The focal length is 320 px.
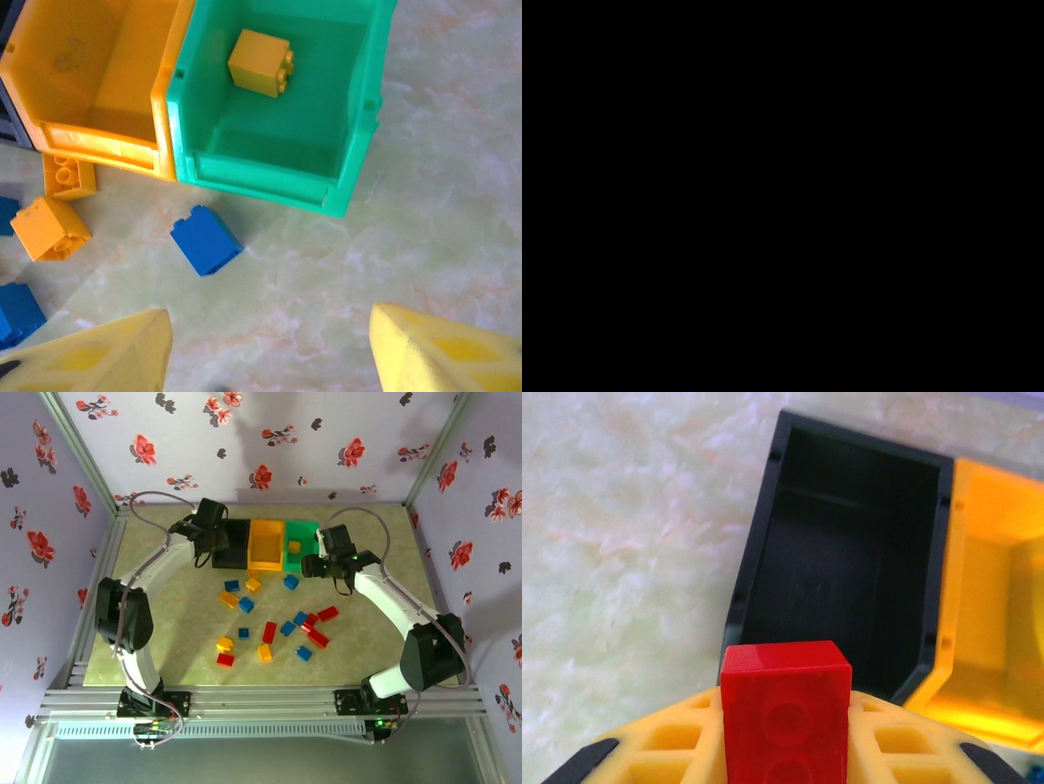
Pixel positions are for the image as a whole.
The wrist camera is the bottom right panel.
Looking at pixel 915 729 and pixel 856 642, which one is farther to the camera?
pixel 856 642

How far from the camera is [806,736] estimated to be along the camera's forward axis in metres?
0.073

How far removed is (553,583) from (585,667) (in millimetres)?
68

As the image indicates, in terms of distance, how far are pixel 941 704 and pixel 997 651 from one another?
97 mm

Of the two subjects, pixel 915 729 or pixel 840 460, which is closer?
pixel 915 729

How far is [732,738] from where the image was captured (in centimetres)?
6.8

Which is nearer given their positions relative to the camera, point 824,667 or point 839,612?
point 824,667

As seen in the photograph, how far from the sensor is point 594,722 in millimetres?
224

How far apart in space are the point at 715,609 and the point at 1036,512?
253mm

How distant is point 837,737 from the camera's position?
0.211 ft

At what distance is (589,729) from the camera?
8.75 inches

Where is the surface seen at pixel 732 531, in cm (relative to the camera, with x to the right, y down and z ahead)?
(-4.1, -4.6, 26.3)

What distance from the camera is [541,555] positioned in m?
0.239

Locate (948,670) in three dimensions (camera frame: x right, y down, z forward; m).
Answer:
(0.094, 0.047, 0.182)

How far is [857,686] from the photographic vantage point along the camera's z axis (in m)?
0.213

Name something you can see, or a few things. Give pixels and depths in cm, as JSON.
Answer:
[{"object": "black container", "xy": [754, 555], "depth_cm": 18.0}, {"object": "red lego", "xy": [785, 707], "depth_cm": 7.1}]

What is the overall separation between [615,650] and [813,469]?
0.199 metres

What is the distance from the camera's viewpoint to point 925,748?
2.41 inches
